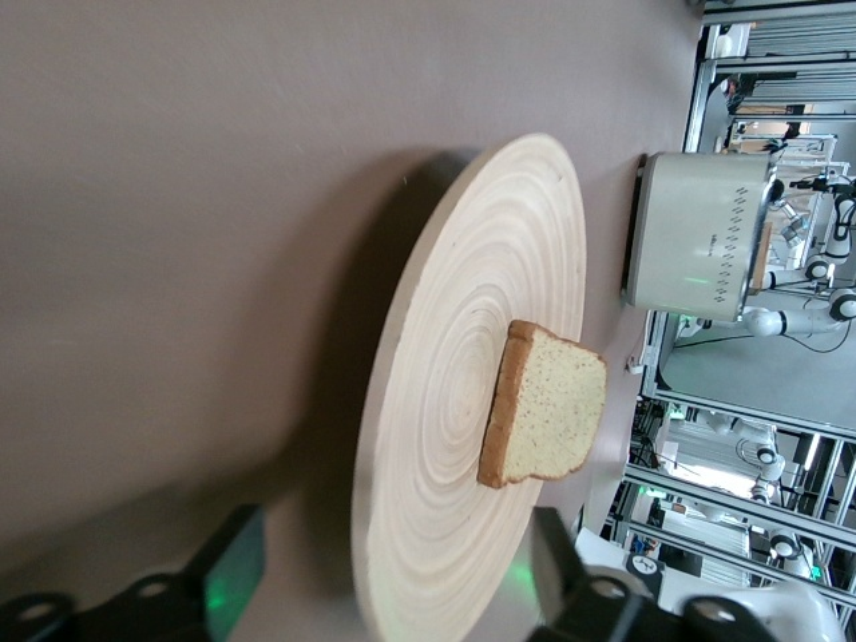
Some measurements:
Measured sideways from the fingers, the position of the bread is 10 centimeters right.
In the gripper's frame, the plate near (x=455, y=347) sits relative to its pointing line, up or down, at 4 centimeters up.
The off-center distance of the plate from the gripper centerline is 2 centimeters right.
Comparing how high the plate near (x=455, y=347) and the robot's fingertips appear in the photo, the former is higher.
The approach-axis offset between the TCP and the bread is 21 centimeters.
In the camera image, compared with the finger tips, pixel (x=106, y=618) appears lower.
